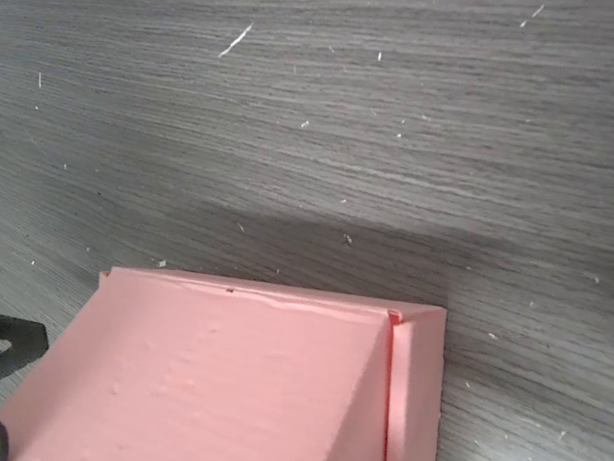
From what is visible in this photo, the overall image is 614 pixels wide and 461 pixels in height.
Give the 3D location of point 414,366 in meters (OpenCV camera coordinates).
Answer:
(0.034, 0.040, 0.144)

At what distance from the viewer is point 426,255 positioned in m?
0.180

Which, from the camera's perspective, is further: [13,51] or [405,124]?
[13,51]

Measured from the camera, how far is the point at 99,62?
12.34 inches

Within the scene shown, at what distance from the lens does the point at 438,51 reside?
181 millimetres

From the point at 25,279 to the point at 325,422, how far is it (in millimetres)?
311

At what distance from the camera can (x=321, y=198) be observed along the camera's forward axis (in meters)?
0.210

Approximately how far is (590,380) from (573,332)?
0.015m

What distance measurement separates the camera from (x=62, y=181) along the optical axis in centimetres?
33.4

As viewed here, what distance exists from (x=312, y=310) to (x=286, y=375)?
2.2 cm

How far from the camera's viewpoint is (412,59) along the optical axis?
0.188 meters

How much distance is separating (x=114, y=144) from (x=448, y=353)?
0.753 ft

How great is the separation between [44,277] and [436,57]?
11.61 inches

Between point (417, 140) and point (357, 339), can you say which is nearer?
point (357, 339)

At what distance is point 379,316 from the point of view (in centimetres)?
14.3

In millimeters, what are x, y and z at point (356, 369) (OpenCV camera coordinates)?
(14, 38, 135)

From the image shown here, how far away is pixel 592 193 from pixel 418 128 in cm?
6.6

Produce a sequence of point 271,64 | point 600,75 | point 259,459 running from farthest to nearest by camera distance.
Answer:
point 271,64, point 600,75, point 259,459

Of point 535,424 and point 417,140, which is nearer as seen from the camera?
point 535,424

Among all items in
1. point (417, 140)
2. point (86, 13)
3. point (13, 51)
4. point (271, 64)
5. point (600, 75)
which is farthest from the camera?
point (13, 51)

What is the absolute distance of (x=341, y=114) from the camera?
206 millimetres

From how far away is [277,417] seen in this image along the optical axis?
5.28 inches

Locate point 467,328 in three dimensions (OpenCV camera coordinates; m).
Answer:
(0.059, 0.034, 0.169)
